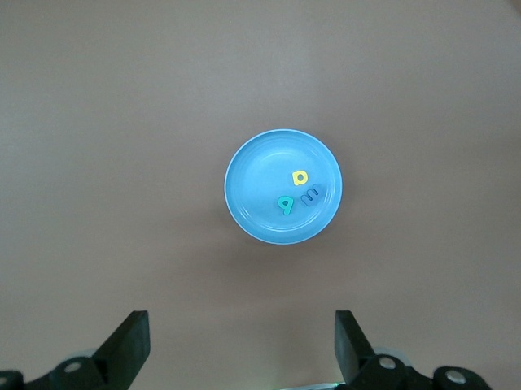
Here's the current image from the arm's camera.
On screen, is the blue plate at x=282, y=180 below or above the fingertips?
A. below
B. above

B. above

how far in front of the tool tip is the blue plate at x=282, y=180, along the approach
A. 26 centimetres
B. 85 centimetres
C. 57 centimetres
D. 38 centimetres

D. 38 centimetres

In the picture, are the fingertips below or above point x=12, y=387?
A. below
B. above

B. above

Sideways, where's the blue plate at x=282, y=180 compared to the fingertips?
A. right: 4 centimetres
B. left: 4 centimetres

A. right: 4 centimetres

